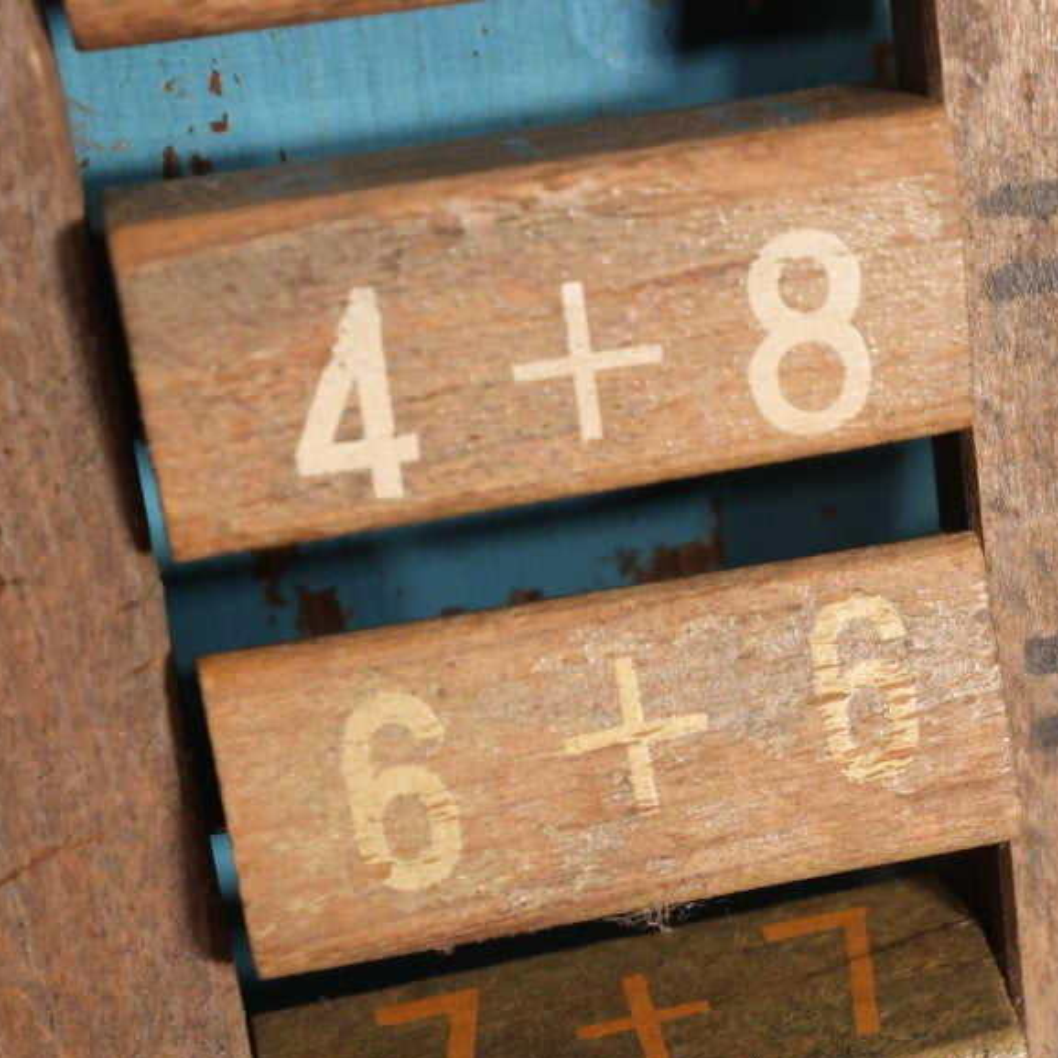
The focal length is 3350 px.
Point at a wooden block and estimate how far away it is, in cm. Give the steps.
Pixel: (539, 315)
Edge pixels: (141, 374), (954, 257)
Apparent size = √((954 - 141)² + (374 - 257)²) = 821 px
True size ≈ 9.5 cm
Distance = focal length × true size / apparent size = 3350 × 9.5 / 821 = 38.8 cm
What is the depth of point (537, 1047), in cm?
42.5
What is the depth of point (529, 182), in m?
0.384
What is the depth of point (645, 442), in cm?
39.2
